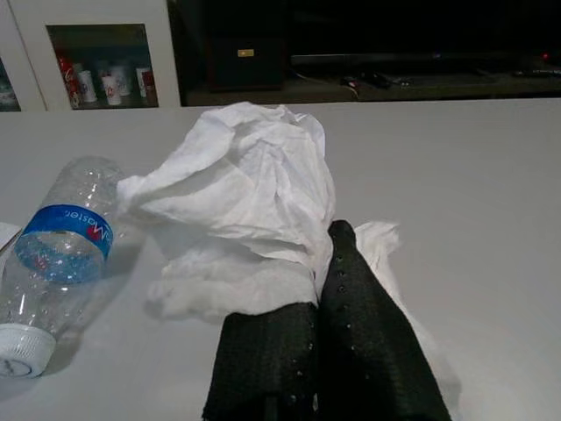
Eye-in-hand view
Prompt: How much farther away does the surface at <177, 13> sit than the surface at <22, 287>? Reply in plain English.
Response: It's 0.80 meters farther away.

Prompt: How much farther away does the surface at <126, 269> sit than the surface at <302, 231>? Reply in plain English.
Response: It's 0.21 meters farther away.

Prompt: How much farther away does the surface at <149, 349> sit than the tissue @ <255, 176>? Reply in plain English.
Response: It's 0.15 meters farther away.

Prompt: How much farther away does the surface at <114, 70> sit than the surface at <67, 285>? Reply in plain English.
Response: It's 0.81 meters farther away.

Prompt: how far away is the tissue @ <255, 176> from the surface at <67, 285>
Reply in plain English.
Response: ~0.20 meters

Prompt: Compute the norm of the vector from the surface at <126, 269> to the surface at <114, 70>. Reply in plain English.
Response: Just about 0.95 meters.

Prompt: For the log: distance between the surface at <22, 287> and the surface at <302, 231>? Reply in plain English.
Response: It comes to 0.22 meters.

